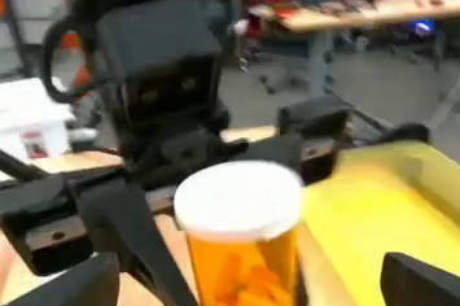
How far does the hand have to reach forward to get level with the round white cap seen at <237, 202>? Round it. Roughly 4 cm.
